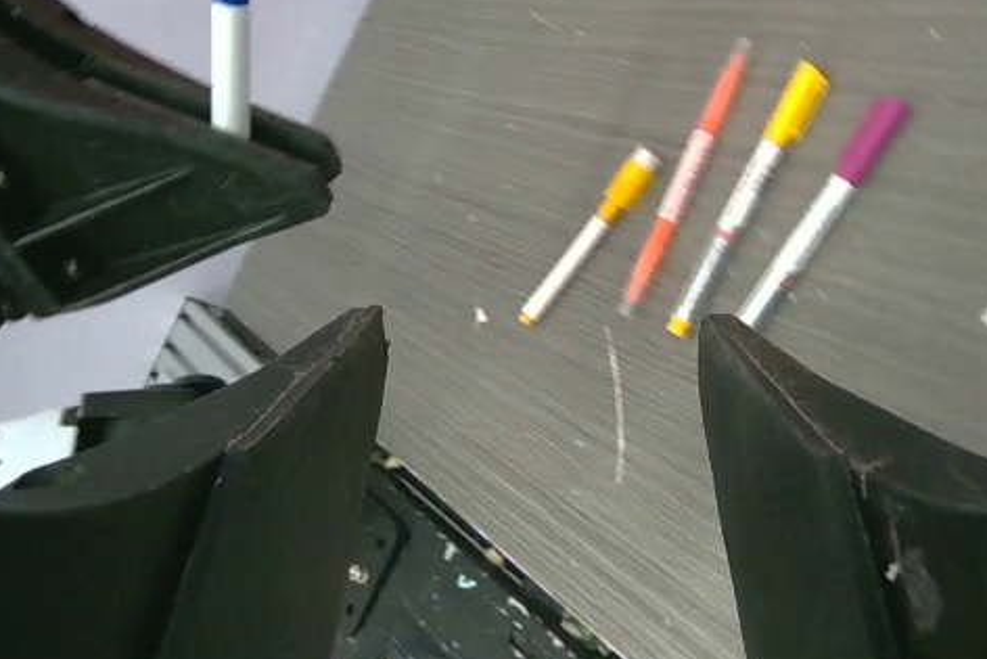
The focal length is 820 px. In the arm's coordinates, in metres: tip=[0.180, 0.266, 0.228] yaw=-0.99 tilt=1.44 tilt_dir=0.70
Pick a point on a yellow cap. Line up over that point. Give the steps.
Yellow cap: at (806, 91)
Where the gripper would land: (944, 509)
Error right in the picture ≈ -0.014 m
Error up in the picture ≈ 0.187 m
Picture right, in the arm's axes = (cos(yaw), sin(yaw)) = (cos(-0.99), sin(-0.99)) = (0.549, -0.836)
Picture up, in the arm's axes = (-sin(yaw), cos(yaw)) = (0.836, 0.549)
Move = error right · picture right + error up · picture up = -0.014 · (0.549, -0.836) + 0.187 · (0.836, 0.549) = (0.149, 0.114) m
Target = tip + move = (0.180, 0.266) + (0.149, 0.114) = (0.329, 0.380) m
Distance to move = √(0.149² + 0.114²) = 0.188 m
Lined up already (within 0.02 m)? 0.188 ≥ 0.02, so no
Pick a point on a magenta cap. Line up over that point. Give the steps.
Magenta cap: at (889, 111)
Where the gripper would land: (944, 509)
Error right in the picture ≈ 0.019 m, ignoring height (the point only appears left of the landing spot because of the viewpoint)
Error up in the picture ≈ 0.159 m
Picture right, in the arm's axes = (cos(yaw), sin(yaw)) = (cos(-0.99), sin(-0.99)) = (0.549, -0.836)
Picture up, in the arm's axes = (-sin(yaw), cos(yaw)) = (0.836, 0.549)
Move = error right · picture right + error up · picture up = 0.019 · (0.549, -0.836) + 0.159 · (0.836, 0.549) = (0.143, 0.071) m
Target = tip + move = (0.180, 0.266) + (0.143, 0.071) = (0.323, 0.337) m
Distance to move = √(0.143² + 0.071²) = 0.160 m
Lined up already (within 0.02 m)? 0.160 ≥ 0.02, so no
